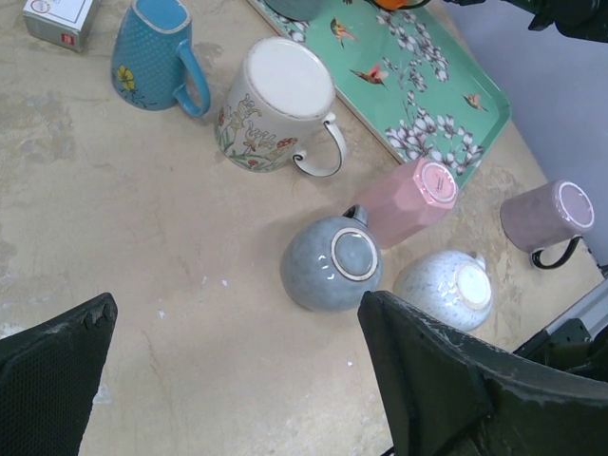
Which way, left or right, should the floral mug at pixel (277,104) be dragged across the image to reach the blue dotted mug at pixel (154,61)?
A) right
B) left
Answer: B)
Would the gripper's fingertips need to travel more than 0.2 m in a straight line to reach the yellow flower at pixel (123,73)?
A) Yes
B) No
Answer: A)
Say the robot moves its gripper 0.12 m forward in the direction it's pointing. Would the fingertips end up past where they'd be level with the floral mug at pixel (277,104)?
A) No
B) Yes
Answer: A)
